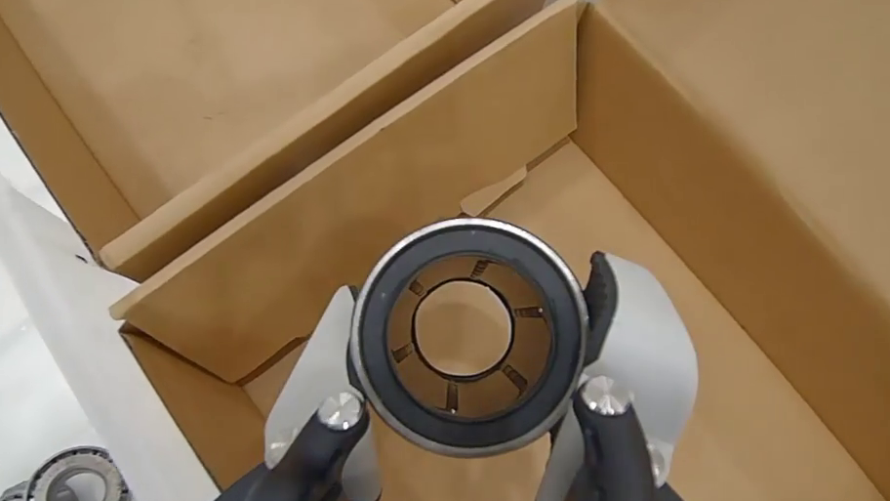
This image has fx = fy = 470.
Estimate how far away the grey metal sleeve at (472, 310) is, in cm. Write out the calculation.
Actual size ~ 5.5 cm
Opposite edges: (454, 456), (484, 219)
Apparent size = sqrt((484 - 454)**2 + (456 - 219)**2) = 239 px
Depth = focal length * actual size / apparent size = 470 * 5.5 / 239 = 10.8 cm
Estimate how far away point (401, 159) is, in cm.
17.7
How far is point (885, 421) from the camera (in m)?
0.175
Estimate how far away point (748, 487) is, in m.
0.202
